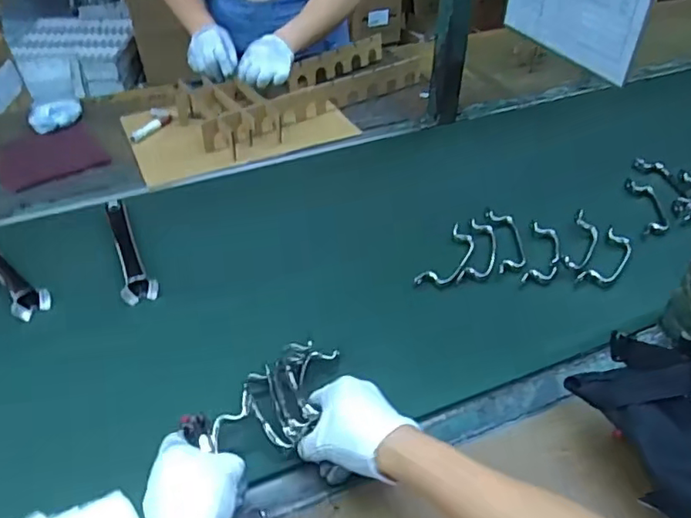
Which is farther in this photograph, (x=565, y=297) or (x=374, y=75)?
(x=374, y=75)

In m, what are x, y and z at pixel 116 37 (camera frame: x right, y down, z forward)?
(-1.055, -1.020, 2.597)

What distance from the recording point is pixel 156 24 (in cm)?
238.5

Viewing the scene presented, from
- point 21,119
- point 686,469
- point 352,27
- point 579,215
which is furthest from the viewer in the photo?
point 352,27

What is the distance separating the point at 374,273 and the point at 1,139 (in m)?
0.670

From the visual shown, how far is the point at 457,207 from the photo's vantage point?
34.97 inches

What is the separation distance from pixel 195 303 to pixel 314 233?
24.1cm

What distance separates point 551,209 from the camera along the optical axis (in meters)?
0.812

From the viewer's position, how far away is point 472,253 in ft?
2.445

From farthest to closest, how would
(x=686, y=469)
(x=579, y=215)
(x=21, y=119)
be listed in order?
(x=21, y=119)
(x=579, y=215)
(x=686, y=469)

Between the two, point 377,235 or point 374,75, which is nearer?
point 377,235

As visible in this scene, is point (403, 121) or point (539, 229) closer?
point (539, 229)

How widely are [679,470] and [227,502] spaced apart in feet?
1.200

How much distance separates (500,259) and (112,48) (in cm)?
237.0

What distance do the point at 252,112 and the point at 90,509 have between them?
656mm

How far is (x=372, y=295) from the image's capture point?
3.109 ft

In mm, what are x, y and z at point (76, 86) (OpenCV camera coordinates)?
(-636, -408, 1336)

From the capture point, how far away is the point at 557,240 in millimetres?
759

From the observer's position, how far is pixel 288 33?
1.080 metres

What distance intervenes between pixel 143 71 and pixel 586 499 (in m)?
2.520

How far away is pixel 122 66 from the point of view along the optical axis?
8.136ft

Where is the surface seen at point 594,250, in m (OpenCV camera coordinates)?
(0.331, -0.012, 0.751)

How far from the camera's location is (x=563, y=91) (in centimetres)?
108.7
